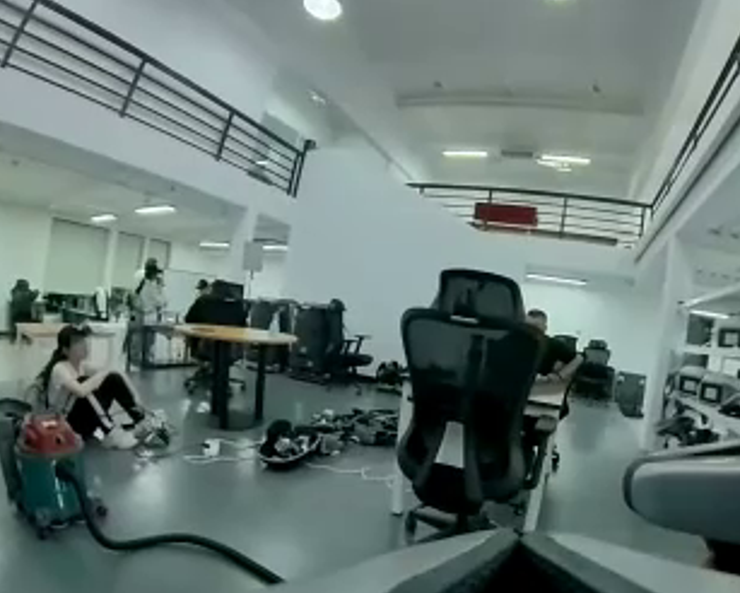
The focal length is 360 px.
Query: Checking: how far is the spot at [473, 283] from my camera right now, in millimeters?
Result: 1164 millimeters.
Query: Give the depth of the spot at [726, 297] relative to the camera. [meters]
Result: 1.764 meters.
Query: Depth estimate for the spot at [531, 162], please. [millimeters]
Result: 8401 millimeters.
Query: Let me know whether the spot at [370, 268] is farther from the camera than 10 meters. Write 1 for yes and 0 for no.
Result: 0
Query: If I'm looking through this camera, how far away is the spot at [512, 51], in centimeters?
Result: 540.9 centimeters.
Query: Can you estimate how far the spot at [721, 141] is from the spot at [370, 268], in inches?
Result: 180.1 inches.
